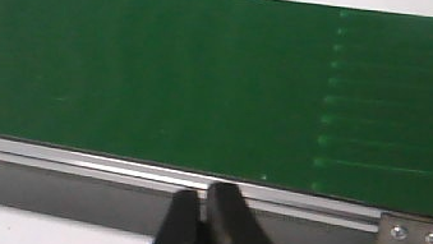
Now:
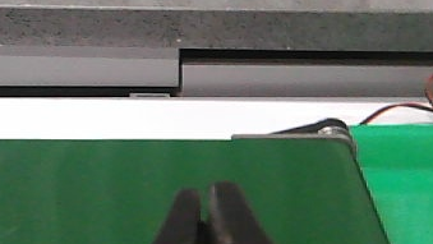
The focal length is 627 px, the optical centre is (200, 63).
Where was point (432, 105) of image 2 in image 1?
out of view
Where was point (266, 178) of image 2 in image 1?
out of view
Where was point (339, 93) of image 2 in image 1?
out of view
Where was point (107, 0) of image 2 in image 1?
out of view
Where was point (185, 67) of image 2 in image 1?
out of view
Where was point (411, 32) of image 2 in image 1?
out of view
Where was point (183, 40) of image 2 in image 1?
out of view
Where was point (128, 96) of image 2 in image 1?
out of view
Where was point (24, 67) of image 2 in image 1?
out of view
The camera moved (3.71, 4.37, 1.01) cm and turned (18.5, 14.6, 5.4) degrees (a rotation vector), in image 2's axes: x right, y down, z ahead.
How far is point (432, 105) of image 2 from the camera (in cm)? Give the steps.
Same point in image 1: out of view, so can't triangulate
Depth ~ 54.8 cm
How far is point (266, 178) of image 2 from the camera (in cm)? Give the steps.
Same point in image 1: out of view, so can't triangulate
Depth ~ 36.1 cm
